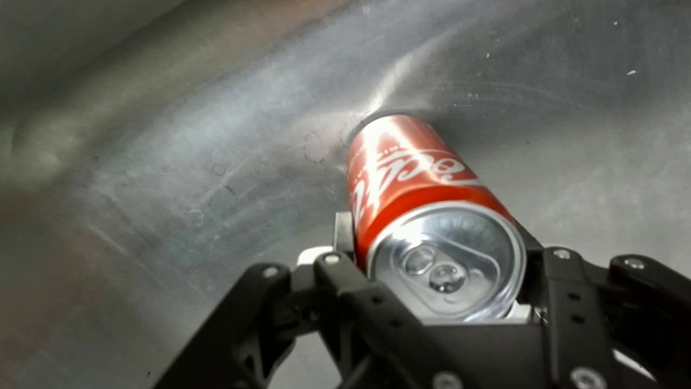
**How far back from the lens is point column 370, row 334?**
8.7 centimeters

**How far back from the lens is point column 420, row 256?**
13.8 centimeters

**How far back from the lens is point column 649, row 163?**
22.5 centimeters

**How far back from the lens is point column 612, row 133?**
21.6 centimeters

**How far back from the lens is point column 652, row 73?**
20.3 centimeters

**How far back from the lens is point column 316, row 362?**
28.3 centimeters

